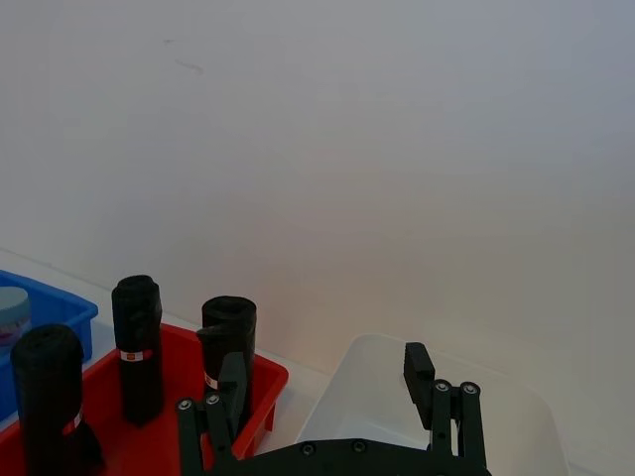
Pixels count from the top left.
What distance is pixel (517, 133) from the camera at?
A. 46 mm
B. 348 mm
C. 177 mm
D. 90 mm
B

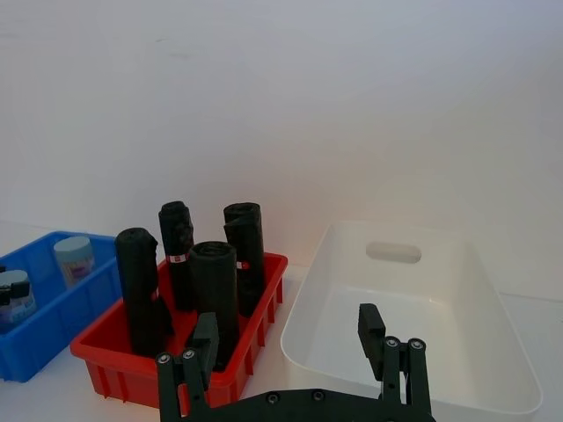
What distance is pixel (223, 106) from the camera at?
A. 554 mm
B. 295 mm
A

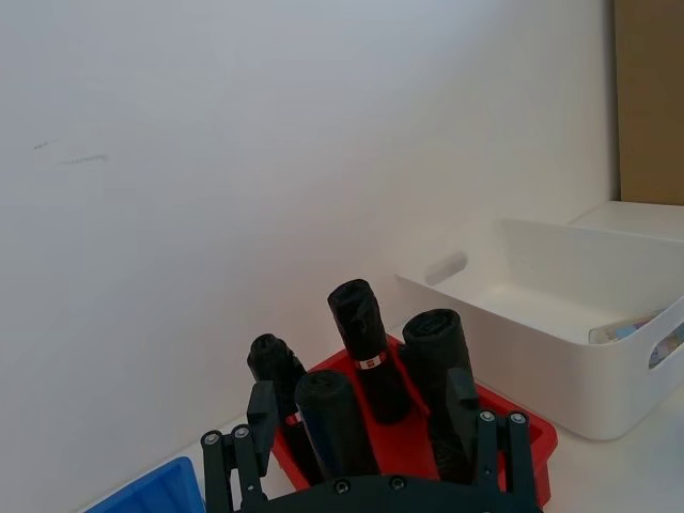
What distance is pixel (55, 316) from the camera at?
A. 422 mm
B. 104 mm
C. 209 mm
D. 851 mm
A

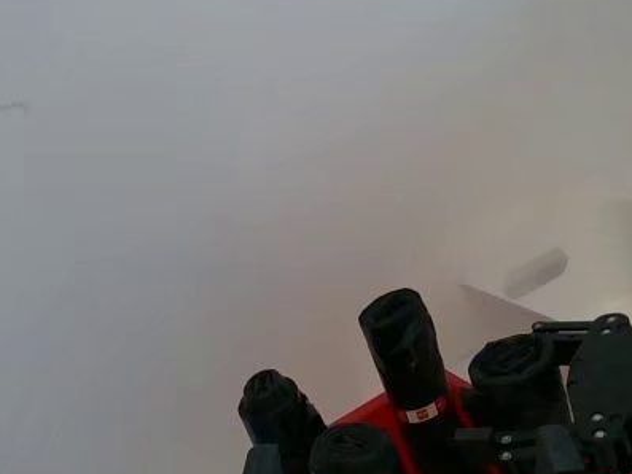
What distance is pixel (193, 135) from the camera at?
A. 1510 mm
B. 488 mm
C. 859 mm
B

